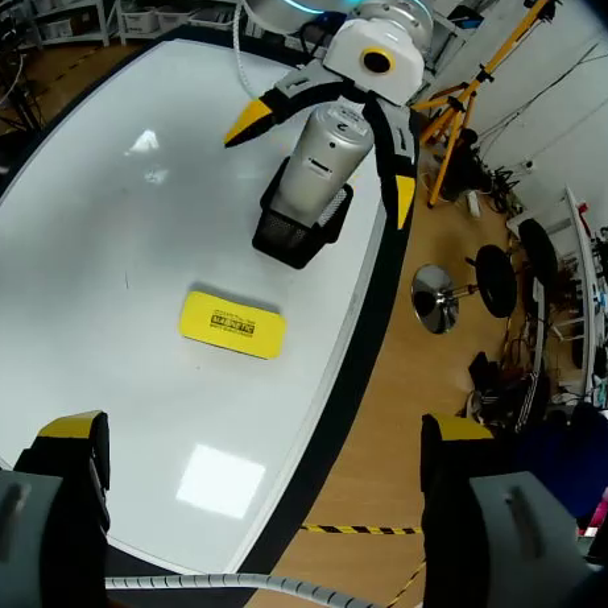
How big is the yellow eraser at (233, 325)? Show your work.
Physical size ≈ 10.9 cm
Edges: (182, 311), (282, 339)
Size in pixels = sqrt((282 - 182)^2 + (339 - 311)^2) = 104 px
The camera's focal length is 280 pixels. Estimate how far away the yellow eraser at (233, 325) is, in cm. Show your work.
Depth = focal length * physical size / size in pixels = 280 * 10.9 / 104 = 29.3 cm
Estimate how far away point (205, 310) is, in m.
0.283
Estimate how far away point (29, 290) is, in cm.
27.2
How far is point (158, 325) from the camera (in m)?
0.298
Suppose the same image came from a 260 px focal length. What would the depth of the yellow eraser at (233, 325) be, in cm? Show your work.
Depth = focal length * physical size / size in pixels = 260 * 10.9 / 104 = 27.2 cm
